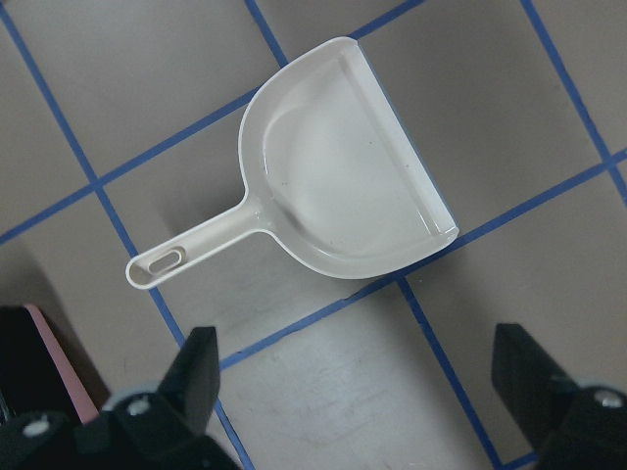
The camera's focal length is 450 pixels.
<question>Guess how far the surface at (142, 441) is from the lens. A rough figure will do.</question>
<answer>3 in</answer>
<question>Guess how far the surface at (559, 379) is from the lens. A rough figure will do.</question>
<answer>4 in</answer>
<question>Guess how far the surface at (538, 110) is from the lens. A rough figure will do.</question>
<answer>19 in</answer>
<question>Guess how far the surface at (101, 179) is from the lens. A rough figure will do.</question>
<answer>20 in</answer>
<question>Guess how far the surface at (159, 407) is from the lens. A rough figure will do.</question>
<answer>4 in</answer>
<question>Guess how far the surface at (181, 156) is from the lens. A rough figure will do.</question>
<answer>20 in</answer>
